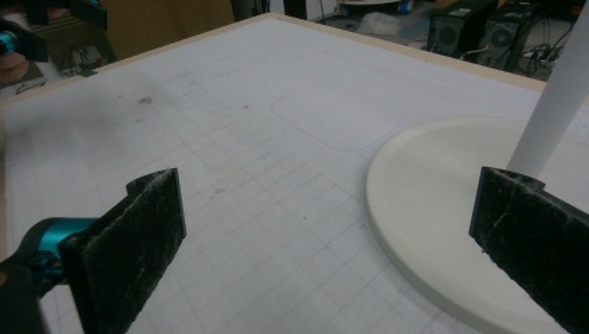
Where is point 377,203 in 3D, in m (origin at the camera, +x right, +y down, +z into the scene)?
(0.061, 0.028, 0.226)

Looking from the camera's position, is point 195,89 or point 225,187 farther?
point 195,89

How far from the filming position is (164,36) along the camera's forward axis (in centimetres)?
174.9

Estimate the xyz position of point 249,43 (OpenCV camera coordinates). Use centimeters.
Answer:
(-8.4, -22.6, 55.5)

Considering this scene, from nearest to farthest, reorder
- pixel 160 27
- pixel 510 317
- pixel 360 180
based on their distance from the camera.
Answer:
1. pixel 510 317
2. pixel 360 180
3. pixel 160 27

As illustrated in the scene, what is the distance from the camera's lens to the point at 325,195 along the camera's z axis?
254 mm

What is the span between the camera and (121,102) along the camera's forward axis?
43.0cm

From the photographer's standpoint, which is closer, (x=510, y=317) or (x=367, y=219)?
(x=510, y=317)

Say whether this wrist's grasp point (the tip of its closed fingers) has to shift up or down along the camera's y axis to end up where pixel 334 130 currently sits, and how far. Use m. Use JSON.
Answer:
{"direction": "up", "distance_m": 0.045}

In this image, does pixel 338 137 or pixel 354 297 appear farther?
pixel 338 137

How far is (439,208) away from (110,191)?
0.950 feet

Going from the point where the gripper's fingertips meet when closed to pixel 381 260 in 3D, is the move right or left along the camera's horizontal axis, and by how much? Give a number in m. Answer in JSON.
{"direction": "right", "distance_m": 0.049}

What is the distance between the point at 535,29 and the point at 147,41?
251.0 centimetres

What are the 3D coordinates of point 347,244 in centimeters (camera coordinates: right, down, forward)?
(3.8, 5.6, 21.6)

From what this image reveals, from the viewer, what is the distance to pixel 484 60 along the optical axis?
147.6 cm

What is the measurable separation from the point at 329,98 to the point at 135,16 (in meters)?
1.703

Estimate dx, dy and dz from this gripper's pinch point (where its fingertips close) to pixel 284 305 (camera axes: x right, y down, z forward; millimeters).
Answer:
(-16, 80, 76)

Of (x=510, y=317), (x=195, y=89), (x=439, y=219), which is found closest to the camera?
(x=510, y=317)

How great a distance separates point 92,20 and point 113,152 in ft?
0.484

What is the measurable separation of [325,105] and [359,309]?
0.241 metres

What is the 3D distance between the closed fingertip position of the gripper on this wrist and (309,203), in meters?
0.138

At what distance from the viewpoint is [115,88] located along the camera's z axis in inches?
18.42

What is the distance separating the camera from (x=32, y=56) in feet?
0.840

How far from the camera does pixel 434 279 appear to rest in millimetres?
179

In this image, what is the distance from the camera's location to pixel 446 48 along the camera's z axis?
1.491 m

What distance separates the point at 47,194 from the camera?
294mm

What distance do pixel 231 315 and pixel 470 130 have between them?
25.6 cm
